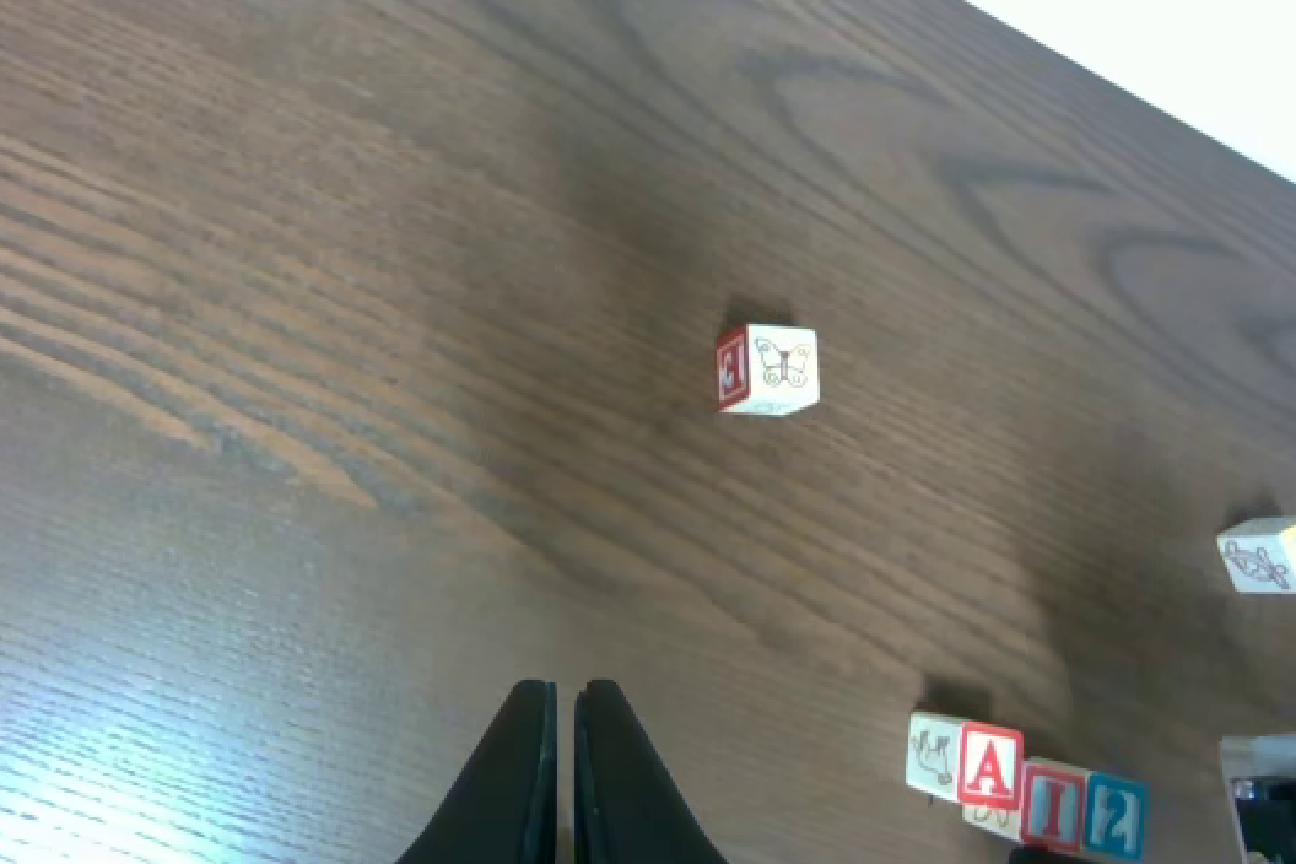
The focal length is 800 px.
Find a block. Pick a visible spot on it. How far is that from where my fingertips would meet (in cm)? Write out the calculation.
Where the fingertips would meet: at (554, 720), depth ≈ 9.5 cm
Block: at (1277, 548), depth ≈ 36.8 cm
Forward = object depth - fingertip depth = 36.8 - 9.5 = 27.3 cm
Right of the fingertips ≈ 33.5 cm
Down from the fingertips ≈ 1.8 cm
Total distance = √(forward² + right² + down²) = √(27.3² + 33.5² + 1.8²) = 43.3 cm
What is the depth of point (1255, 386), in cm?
42.1
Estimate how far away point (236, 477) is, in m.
0.282
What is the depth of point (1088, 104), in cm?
42.5
